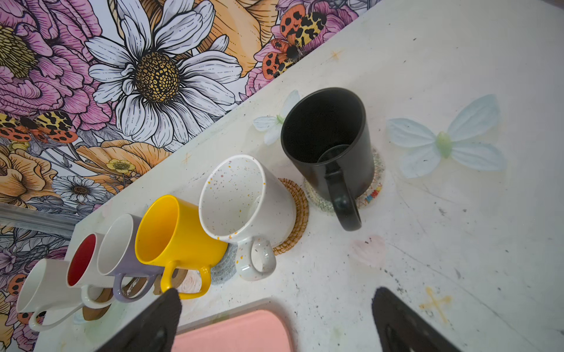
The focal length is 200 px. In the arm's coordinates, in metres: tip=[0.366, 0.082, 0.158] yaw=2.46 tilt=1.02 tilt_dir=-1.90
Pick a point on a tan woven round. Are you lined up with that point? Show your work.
Tan woven round: pixel (302, 207)
Going straight down, the gripper lands at: (343, 294)
Offset right in the image ≈ -0.039 m
Offset up in the image ≈ 0.099 m
Image right, in the arm's axes = (cos(yaw), sin(yaw)) = (cos(2.46), sin(2.46)) = (-0.777, 0.630)
Image up, in the arm's axes = (-sin(yaw), cos(yaw)) = (-0.630, -0.777)
Move = offset right · image right + offset up · image up = -0.039 · (-0.777, 0.630) + 0.099 · (-0.630, -0.777) = (-0.032, -0.101) m
Target = tip + move = (0.366, 0.082) + (-0.032, -0.101) = (0.334, -0.019) m
Length of the move = √((-0.032)² + (-0.101)²) = 0.106 m
Lined up (within 0.02 m)? 0.106 ≥ 0.02, so no
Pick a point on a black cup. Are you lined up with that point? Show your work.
Black cup: pixel (326, 137)
Going straight down, the gripper lands at: (343, 294)
Offset right in the image ≈ 0.013 m, ignoring height (the point only appears left of the landing spot because of the viewpoint)
Offset up in the image ≈ 0.161 m
Image right, in the arm's axes = (cos(yaw), sin(yaw)) = (cos(2.46), sin(2.46)) = (-0.777, 0.630)
Image up, in the arm's axes = (-sin(yaw), cos(yaw)) = (-0.630, -0.777)
Move = offset right · image right + offset up · image up = 0.013 · (-0.777, 0.630) + 0.161 · (-0.630, -0.777) = (-0.112, -0.117) m
Target = tip + move = (0.366, 0.082) + (-0.112, -0.117) = (0.254, -0.035) m
Length of the move = √((-0.112)² + (-0.117)²) = 0.162 m
Lined up (within 0.02 m)? 0.162 ≥ 0.02, so no
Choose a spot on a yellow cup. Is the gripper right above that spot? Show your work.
Yellow cup: pixel (173, 242)
Going straight down, the gripper lands at: (343, 294)
Offset right in the image ≈ -0.159 m
Offset up in the image ≈ 0.050 m
Image right, in the arm's axes = (cos(yaw), sin(yaw)) = (cos(2.46), sin(2.46)) = (-0.777, 0.630)
Image up, in the arm's axes = (-sin(yaw), cos(yaw)) = (-0.630, -0.777)
Move = offset right · image right + offset up · image up = -0.159 · (-0.777, 0.630) + 0.050 · (-0.630, -0.777) = (0.092, -0.139) m
Target = tip + move = (0.366, 0.082) + (0.092, -0.139) = (0.458, -0.057) m
Length of the move = √(0.092² + (-0.139)²) = 0.167 m
Lined up (within 0.02 m)? 0.167 ≥ 0.02, so no
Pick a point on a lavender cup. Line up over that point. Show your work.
Lavender cup: pixel (122, 265)
Going straight down, the gripper lands at: (343, 294)
Offset right in the image ≈ -0.284 m
Offset up in the image ≈ 0.035 m
Image right, in the arm's axes = (cos(yaw), sin(yaw)) = (cos(2.46), sin(2.46)) = (-0.777, 0.630)
Image up, in the arm's axes = (-sin(yaw), cos(yaw)) = (-0.630, -0.777)
Move = offset right · image right + offset up · image up = -0.284 · (-0.777, 0.630) + 0.035 · (-0.630, -0.777) = (0.199, -0.206) m
Target = tip + move = (0.366, 0.082) + (0.199, -0.206) = (0.565, -0.124) m
Length of the move = √(0.199² + (-0.206)²) = 0.286 m
Lined up already (within 0.02 m)? 0.286 ≥ 0.02, so no
